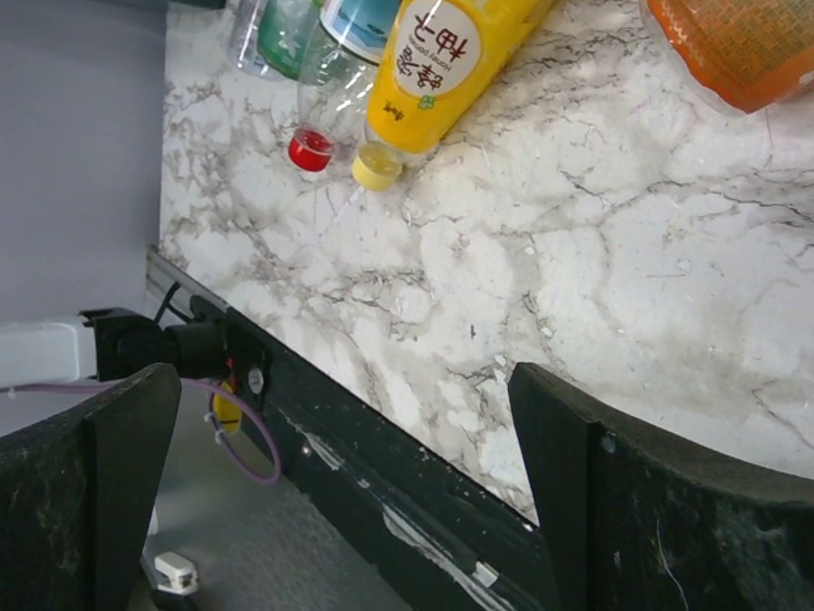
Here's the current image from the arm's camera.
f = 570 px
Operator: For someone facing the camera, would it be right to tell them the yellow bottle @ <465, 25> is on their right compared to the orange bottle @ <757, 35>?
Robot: Yes
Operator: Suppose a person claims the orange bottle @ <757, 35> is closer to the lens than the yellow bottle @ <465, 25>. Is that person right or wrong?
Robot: Right
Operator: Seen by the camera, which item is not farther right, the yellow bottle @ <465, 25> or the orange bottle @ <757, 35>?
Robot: The yellow bottle
